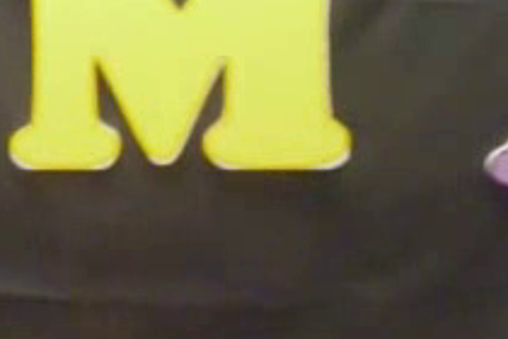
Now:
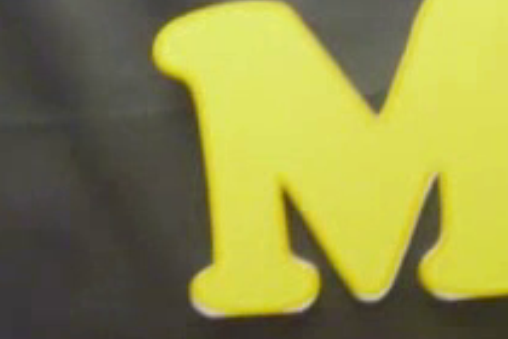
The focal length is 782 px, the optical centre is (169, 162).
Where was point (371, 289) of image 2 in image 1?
[162, 154]
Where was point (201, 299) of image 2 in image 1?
[18, 153]
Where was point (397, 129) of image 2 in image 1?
[196, 23]
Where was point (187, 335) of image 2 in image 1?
[1, 188]
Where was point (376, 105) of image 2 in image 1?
[180, 2]
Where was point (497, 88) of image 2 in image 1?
out of view
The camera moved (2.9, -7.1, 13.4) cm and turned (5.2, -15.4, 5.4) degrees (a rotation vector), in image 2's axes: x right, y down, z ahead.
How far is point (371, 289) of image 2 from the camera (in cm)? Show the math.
In image 1: (162, 154)
Lens distortion: too large to triangulate
Depth ≈ 66.0 cm
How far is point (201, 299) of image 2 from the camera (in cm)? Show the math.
In image 1: (18, 153)
Lens distortion: too large to triangulate
Depth ≈ 70.4 cm
